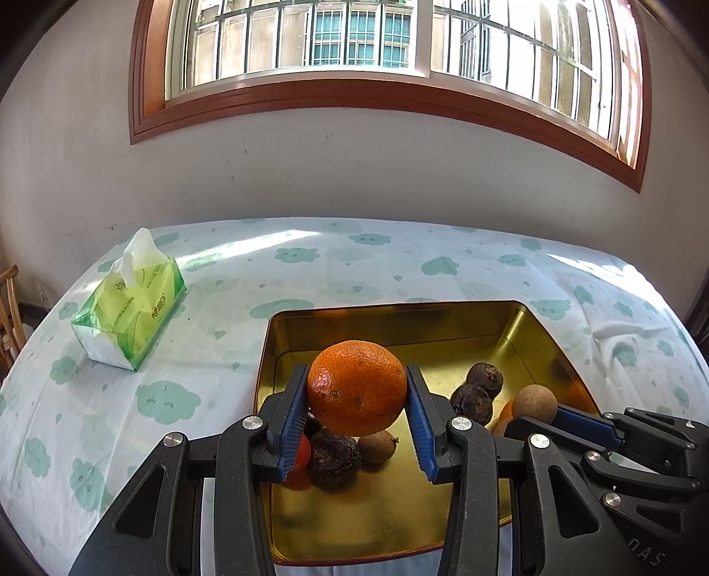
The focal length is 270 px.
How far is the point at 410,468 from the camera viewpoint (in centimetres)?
15.9

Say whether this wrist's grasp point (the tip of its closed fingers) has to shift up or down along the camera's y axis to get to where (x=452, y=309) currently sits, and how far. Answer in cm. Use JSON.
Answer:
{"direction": "up", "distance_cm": 2.6}

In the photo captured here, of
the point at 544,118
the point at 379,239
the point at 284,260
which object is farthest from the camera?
the point at 544,118

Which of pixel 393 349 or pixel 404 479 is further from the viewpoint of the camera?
pixel 393 349

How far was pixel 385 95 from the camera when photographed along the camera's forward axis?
436 mm

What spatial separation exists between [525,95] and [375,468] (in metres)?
0.979

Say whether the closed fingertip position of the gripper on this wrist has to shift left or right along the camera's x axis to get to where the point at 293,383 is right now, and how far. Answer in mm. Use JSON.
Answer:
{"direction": "left", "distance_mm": 24}

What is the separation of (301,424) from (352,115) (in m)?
0.573

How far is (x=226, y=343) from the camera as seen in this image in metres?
0.241

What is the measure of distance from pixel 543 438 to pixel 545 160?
2.292 feet

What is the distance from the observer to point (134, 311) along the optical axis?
0.200 metres

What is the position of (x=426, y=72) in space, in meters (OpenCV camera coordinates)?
(0.167, -0.545, 0.467)

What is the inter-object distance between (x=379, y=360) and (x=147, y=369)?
0.779 feet

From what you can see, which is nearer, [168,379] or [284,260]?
[168,379]

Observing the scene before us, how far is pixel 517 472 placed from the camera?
6.1 cm

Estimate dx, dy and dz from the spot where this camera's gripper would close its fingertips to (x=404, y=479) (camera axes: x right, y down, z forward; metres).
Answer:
(0.033, 0.085, 0.022)

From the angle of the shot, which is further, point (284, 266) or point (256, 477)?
point (284, 266)

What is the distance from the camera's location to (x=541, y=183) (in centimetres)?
51.8

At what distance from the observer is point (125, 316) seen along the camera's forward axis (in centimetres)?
19.1

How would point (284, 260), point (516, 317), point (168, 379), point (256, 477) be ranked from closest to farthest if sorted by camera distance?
point (256, 477) < point (168, 379) < point (516, 317) < point (284, 260)

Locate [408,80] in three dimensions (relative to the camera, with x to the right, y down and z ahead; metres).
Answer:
(0.120, -0.508, 0.471)

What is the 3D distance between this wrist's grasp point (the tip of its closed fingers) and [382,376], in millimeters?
32

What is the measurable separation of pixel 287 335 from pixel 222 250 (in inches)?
9.90

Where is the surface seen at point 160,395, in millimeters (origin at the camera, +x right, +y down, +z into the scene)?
(-172, 83, 183)

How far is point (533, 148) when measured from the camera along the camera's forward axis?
470mm

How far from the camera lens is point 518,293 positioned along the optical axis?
0.333m

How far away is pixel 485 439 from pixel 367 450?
0.104m
